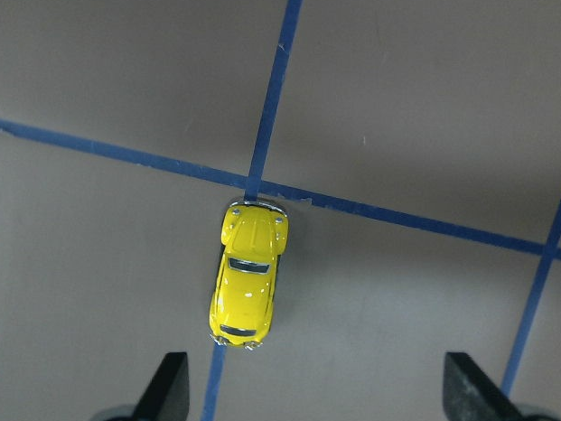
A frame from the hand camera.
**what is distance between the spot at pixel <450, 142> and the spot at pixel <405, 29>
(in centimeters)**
8.3 centimeters

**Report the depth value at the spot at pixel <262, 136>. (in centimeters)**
29.1 centimeters

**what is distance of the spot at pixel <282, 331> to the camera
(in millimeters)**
314 millimeters

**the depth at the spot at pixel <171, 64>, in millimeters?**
282 millimeters

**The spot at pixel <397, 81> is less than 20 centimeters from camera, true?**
No

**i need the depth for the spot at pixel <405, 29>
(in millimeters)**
282 millimeters

